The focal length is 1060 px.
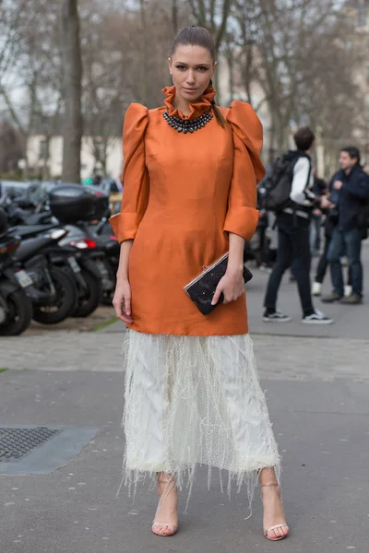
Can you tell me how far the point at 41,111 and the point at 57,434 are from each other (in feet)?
168

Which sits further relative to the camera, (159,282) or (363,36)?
(363,36)

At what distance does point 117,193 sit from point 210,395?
70.1 feet

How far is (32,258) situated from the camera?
10211 mm

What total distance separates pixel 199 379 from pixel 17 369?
160 inches

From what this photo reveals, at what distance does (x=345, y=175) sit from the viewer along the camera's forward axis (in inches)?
517

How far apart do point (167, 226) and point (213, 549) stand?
1.22m

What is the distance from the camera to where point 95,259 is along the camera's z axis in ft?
39.4

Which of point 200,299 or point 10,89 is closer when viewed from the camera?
point 200,299

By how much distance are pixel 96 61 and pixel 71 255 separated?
3887 cm

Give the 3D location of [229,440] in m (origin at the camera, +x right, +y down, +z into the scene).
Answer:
(0.17, 0.63, 4.06)

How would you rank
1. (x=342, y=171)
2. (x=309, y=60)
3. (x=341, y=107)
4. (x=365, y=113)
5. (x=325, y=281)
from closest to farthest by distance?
1. (x=342, y=171)
2. (x=325, y=281)
3. (x=309, y=60)
4. (x=341, y=107)
5. (x=365, y=113)

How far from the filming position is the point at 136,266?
405 centimetres

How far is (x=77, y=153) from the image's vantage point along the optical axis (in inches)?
650

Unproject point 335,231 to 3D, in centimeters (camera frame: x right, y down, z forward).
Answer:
(192, -57, 1352)

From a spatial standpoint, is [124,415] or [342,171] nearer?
[124,415]

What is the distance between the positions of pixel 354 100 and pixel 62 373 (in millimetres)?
48847

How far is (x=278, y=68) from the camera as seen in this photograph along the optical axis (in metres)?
44.5

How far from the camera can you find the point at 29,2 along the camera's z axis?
37.7 m

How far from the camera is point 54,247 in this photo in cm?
1045

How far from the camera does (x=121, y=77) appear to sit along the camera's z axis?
50344mm

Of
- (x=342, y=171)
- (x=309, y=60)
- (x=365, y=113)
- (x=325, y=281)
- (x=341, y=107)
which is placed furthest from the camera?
(x=365, y=113)

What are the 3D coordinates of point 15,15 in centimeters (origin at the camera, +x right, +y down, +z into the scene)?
(-605, -934, 3794)
